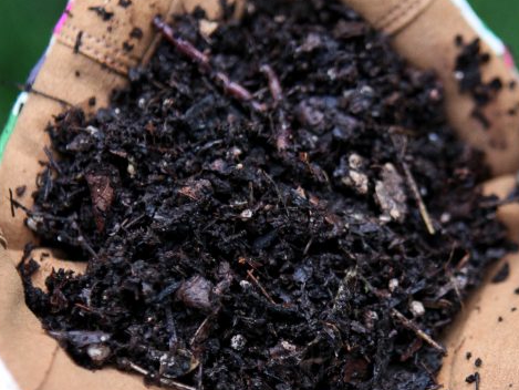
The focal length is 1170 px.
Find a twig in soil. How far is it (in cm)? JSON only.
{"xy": [205, 64], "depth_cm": 29.5}
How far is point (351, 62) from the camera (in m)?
0.302
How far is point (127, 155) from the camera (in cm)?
28.0
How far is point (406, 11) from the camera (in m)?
0.312
